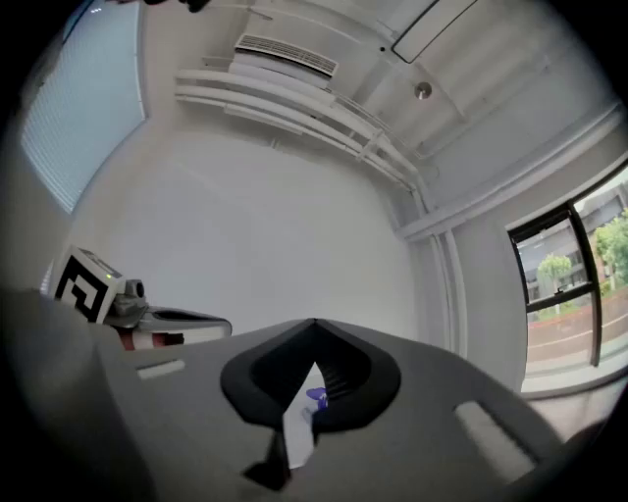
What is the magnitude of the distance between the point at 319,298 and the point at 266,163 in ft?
3.952

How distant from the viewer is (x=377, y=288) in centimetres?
122.2

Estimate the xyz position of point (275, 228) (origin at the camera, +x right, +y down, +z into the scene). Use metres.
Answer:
(-0.287, -0.129, 0.999)

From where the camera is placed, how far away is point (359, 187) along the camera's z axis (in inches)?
65.31

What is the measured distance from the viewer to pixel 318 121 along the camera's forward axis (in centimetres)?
111.6

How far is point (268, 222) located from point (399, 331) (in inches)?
58.71

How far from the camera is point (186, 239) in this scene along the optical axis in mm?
710

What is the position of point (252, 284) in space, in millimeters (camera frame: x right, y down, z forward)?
(-372, 218, 808)

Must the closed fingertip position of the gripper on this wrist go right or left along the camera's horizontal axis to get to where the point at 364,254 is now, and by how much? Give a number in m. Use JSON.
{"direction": "right", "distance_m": 0.439}

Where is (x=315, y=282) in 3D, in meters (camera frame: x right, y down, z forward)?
(-0.008, 0.242, 0.991)

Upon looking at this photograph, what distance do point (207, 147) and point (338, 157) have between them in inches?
57.59

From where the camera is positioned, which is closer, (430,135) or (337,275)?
(337,275)

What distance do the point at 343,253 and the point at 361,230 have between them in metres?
0.359

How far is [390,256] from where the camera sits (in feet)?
4.795

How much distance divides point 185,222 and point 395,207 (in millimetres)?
2300

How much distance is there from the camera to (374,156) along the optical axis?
1396 millimetres

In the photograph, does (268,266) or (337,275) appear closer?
(268,266)

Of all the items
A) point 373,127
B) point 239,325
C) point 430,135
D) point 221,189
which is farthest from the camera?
point 430,135

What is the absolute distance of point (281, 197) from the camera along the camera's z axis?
3.650 feet

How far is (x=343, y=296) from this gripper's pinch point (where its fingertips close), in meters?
1.014

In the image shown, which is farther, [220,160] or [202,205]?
[220,160]

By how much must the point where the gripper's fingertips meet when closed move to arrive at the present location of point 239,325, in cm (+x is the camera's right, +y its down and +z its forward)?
(-41.0, 37.0, 59.2)

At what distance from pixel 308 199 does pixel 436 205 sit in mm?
1397

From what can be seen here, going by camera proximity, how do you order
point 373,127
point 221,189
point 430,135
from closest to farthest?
point 221,189 < point 373,127 < point 430,135

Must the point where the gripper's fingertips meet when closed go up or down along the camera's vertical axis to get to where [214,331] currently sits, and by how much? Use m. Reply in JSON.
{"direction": "down", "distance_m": 0.042}

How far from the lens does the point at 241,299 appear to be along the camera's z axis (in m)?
0.752

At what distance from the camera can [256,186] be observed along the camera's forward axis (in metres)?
1.050
